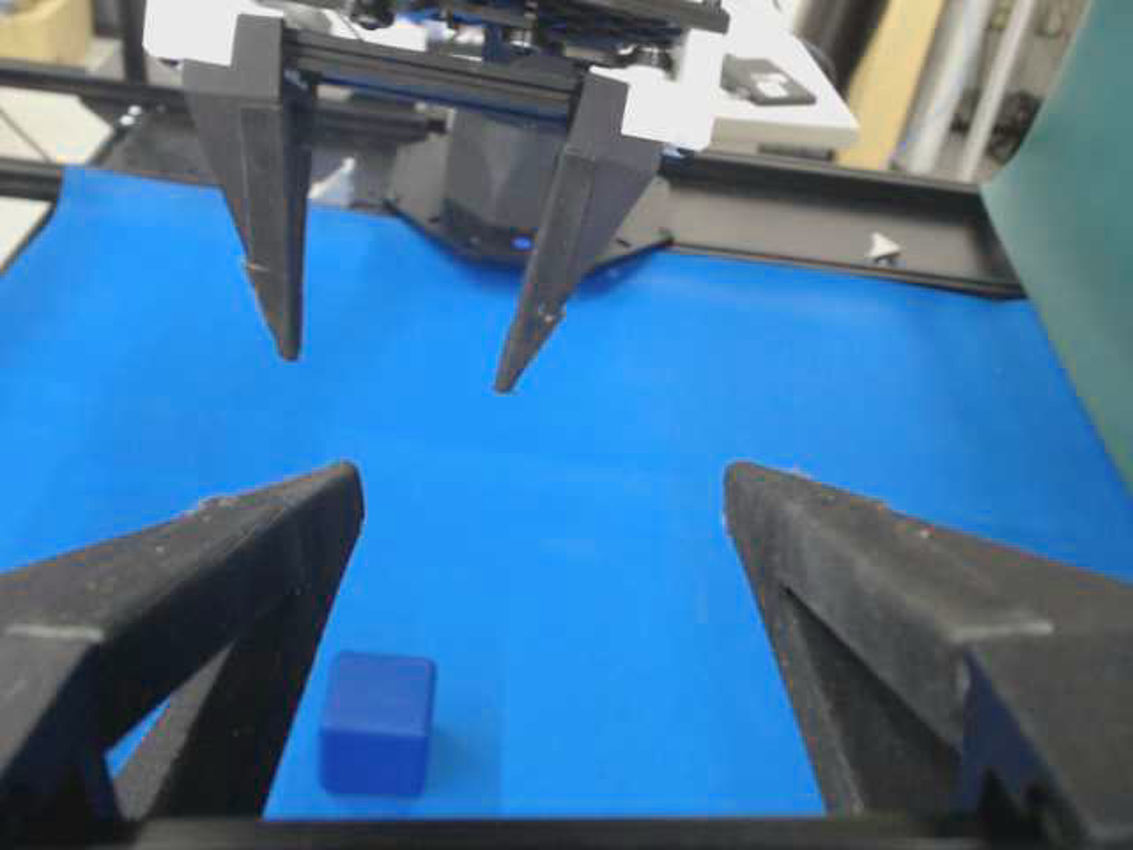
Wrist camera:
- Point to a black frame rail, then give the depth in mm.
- (797, 241), 823 mm
